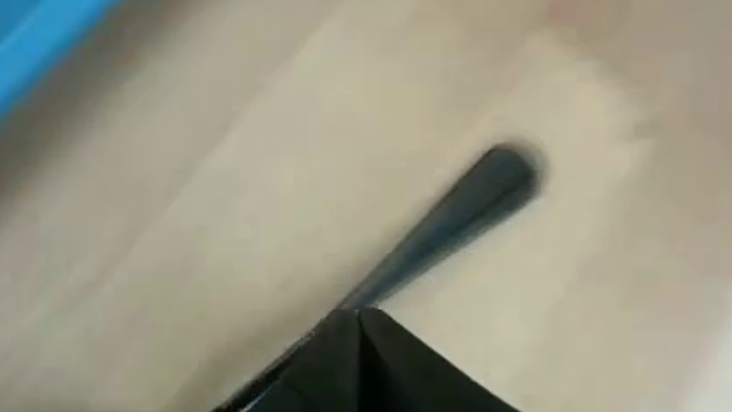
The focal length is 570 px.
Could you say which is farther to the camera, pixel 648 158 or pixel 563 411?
pixel 648 158

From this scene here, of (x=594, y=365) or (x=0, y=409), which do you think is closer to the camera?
(x=0, y=409)

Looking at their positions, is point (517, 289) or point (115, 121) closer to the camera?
point (115, 121)

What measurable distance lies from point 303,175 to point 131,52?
5.4 cm

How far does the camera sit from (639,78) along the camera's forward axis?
0.197m

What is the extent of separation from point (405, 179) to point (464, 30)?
5.2 cm

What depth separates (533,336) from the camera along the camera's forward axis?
0.533 feet

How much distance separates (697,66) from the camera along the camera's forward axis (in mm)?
207

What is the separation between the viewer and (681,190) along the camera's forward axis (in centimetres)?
19.2

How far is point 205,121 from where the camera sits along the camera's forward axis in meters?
0.144

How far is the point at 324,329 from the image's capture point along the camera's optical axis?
3.72 inches

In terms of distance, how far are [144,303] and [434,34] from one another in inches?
4.40

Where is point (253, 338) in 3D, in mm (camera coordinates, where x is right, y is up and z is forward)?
(-28, -32, 137)

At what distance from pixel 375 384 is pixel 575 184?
116 mm

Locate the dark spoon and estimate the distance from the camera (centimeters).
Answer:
[488, 193], 16.5 centimeters

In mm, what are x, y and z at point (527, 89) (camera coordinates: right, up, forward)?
(48, 35, 181)

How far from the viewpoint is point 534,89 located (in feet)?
0.597

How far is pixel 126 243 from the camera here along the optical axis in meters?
0.131
